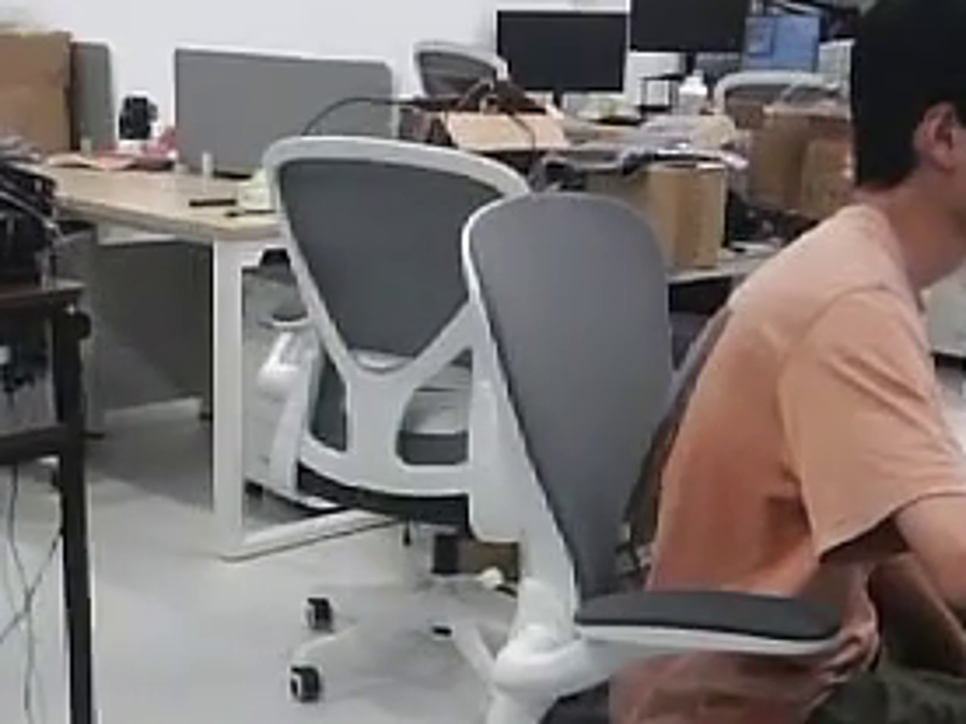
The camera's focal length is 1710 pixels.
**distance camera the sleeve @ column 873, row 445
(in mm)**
1494

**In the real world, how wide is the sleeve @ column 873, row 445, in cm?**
13.8

